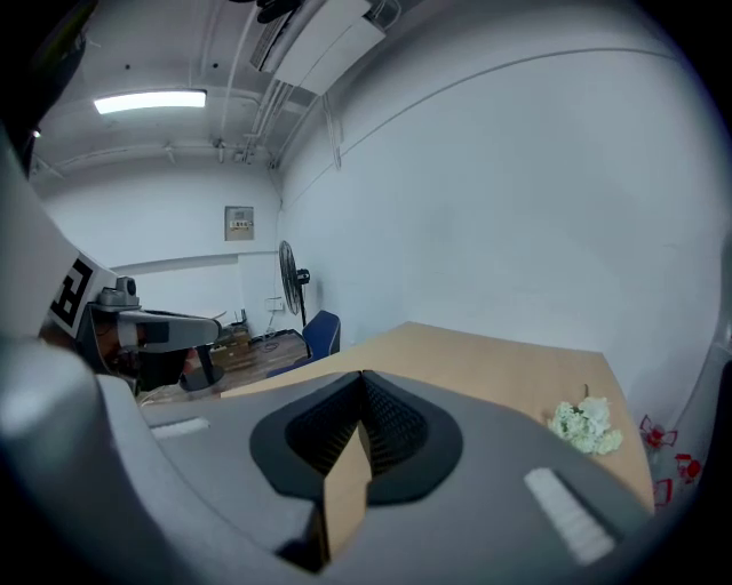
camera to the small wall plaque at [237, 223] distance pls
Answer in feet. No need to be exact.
approximately 7 feet

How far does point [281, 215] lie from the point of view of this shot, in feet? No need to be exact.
approximately 8 feet

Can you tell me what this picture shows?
A wide-angle view from a gripper with grey and black jaws shows a white-walled room with a wooden table, some pale flowers, a blue chair and a fan.

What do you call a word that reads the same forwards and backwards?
It is called a palindrome.

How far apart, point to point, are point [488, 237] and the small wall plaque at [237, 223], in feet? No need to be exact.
approximately 10 feet

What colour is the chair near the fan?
Dark blue

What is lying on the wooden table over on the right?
A bunch of pale flowers is lying on the table.

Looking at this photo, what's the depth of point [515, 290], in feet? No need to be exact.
approximately 2 feet

